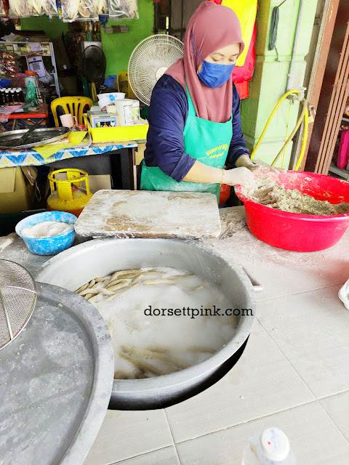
Question: Which object has the greater depth, the spot at (141, 355) or the blue face mask near (212, 70)?
Answer: the blue face mask near (212, 70)

Question: What is the true 3D distance from the blue bowl near (48, 242) to the blue face mask near (212, 70)? Roughly is fine. Don't use digits.
Answer: six hundred seventy millimetres

Question: Work out whether the spot at (346, 271) or the spot at (219, 154) is the more distant one.
Answer: the spot at (219, 154)

